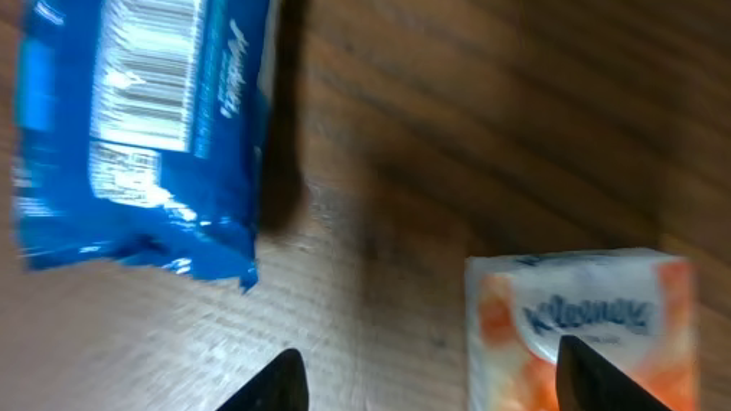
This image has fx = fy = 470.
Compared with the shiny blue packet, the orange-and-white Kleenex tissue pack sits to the right in the photo.
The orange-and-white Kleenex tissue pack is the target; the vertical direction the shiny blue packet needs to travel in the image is down.
